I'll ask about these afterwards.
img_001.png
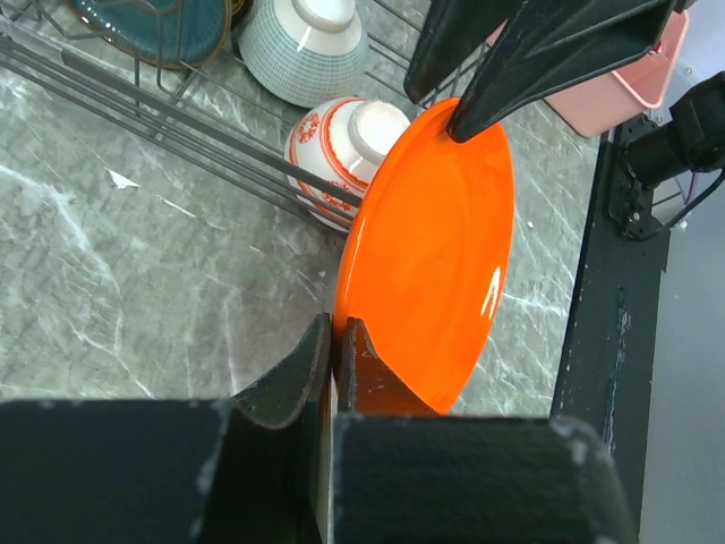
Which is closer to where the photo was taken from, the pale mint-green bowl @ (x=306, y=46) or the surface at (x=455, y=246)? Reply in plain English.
It's the surface at (x=455, y=246).
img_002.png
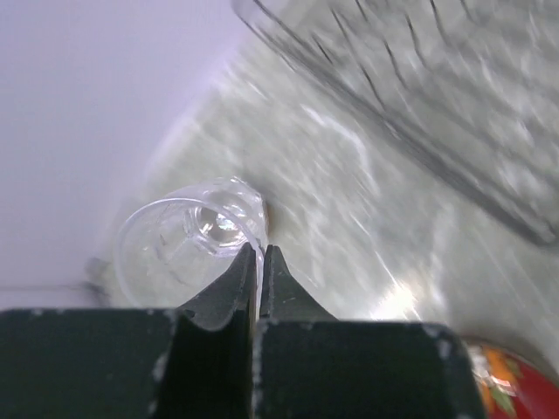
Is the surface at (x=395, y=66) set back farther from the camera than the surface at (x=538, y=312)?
yes
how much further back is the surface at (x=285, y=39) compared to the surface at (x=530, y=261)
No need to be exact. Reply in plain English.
Roughly 0.20 meters.
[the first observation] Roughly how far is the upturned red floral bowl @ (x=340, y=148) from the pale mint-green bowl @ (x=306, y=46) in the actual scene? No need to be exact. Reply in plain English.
I get 0.09 meters.
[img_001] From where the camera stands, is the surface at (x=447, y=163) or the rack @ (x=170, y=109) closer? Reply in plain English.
The closer one is the surface at (x=447, y=163).
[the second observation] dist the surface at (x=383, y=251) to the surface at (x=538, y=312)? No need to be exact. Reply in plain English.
About 0.15 meters, straight-line.
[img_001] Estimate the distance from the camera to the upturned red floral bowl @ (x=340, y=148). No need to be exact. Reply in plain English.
0.31 meters, roughly.
